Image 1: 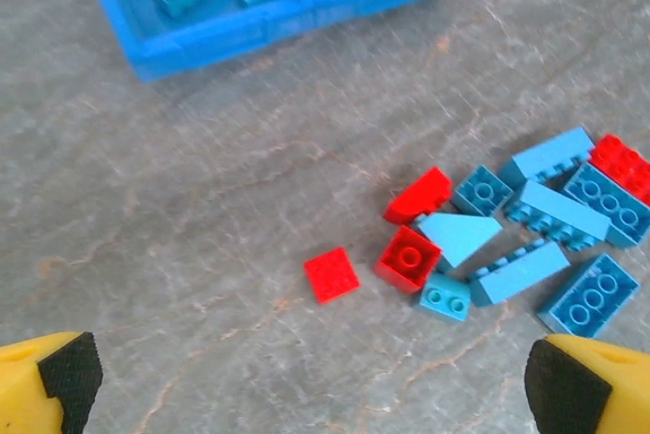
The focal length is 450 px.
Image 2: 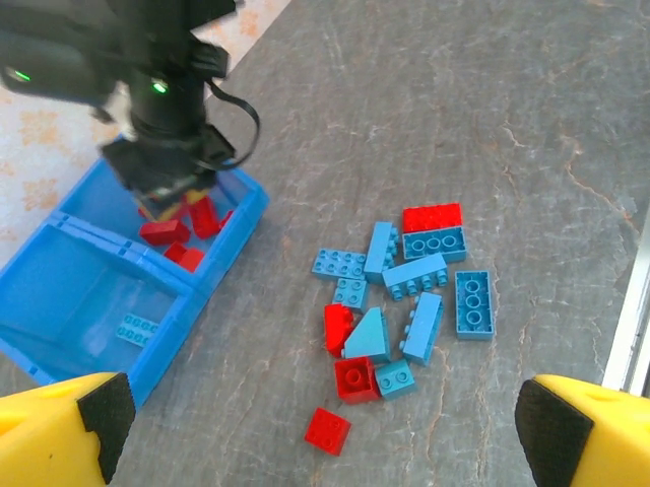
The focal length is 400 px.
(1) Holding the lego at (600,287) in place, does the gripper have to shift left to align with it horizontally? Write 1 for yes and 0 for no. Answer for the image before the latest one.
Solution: 0
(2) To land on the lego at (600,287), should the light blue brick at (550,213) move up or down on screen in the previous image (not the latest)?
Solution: down
